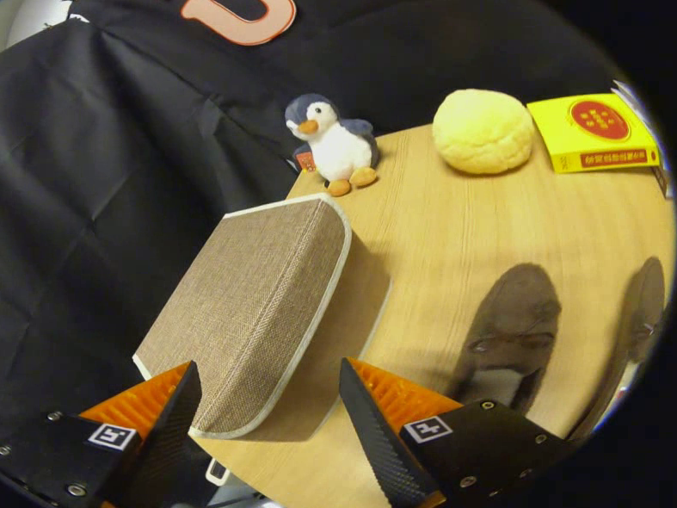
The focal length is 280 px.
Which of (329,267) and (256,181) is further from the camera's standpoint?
(256,181)

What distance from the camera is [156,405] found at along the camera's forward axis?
79 mm

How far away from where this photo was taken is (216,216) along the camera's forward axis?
32.74 inches

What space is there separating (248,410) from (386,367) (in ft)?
0.541

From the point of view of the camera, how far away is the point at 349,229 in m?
0.264

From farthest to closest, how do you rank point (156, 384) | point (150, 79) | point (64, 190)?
1. point (150, 79)
2. point (64, 190)
3. point (156, 384)

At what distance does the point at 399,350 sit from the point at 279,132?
842 mm

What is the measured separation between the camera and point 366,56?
50.0 centimetres

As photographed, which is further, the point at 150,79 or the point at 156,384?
the point at 150,79

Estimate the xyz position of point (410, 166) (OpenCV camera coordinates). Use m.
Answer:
(0.140, -0.179, 0.487)

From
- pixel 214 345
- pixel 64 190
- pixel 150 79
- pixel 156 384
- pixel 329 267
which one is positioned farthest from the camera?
pixel 150 79

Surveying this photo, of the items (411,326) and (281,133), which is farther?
(281,133)

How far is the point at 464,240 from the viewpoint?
34.0 centimetres

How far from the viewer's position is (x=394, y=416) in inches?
3.50

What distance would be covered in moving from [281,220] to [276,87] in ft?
2.290

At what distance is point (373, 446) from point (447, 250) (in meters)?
0.304

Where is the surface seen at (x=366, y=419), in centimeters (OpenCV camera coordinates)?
(1.6, 7.7, 9.7)

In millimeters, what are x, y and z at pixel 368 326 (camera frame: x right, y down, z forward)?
(37, 94, 313)

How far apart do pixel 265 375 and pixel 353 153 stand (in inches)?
17.21

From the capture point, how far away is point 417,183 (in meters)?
0.449

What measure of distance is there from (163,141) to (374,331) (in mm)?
872

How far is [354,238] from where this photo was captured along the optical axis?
0.273m

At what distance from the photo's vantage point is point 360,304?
0.292 meters
